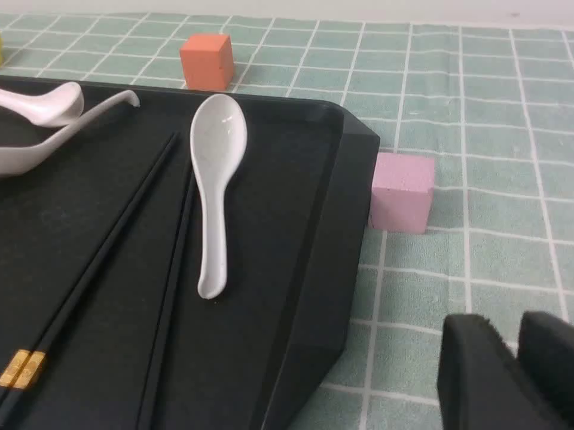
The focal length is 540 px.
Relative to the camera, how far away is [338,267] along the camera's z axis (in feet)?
0.895

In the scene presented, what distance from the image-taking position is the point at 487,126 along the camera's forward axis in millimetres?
411

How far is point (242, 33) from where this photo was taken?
21.37 inches

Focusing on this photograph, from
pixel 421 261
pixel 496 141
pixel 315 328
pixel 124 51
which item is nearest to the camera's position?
pixel 315 328

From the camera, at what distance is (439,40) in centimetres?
52.1

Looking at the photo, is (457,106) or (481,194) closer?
(481,194)

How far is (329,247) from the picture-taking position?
11.13 inches

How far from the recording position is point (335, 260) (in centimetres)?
27.6

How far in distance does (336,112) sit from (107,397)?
0.250m

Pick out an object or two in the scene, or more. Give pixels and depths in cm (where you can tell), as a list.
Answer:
- black tray (307, 257)
- white spoon (214, 180): 34.8 cm

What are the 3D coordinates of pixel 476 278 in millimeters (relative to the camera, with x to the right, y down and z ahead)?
(104, 35, 301)

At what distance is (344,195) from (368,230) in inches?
1.28

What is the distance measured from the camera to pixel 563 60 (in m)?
0.485

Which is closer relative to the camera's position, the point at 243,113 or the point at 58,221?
the point at 58,221

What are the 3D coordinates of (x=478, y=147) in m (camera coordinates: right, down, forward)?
(0.135, -0.048, 0.390)

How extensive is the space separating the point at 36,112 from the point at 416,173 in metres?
0.280

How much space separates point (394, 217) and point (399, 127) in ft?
0.370

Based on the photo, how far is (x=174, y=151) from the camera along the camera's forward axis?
0.387m
